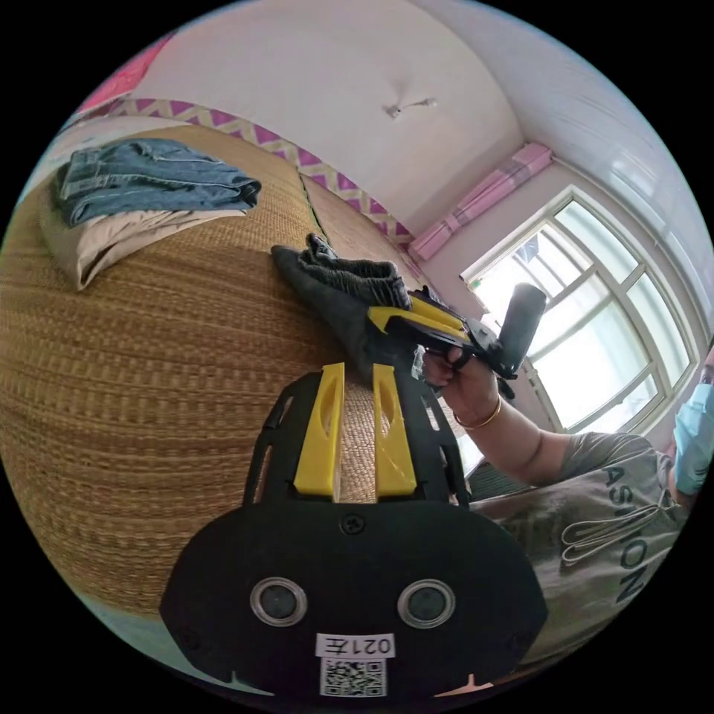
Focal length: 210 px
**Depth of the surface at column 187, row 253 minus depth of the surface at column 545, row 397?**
approx. -59.3 inches

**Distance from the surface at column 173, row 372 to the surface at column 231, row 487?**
approx. 5.6 inches

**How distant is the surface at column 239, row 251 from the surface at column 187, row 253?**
approx. 4.8 inches

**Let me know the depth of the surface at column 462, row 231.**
approx. 88.5 inches

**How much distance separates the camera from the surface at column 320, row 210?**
approx. 40.5 inches

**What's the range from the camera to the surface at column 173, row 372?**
approx. 7.2 inches

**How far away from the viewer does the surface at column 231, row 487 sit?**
approx. 6.7 inches

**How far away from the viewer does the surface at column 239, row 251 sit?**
approx. 14.2 inches

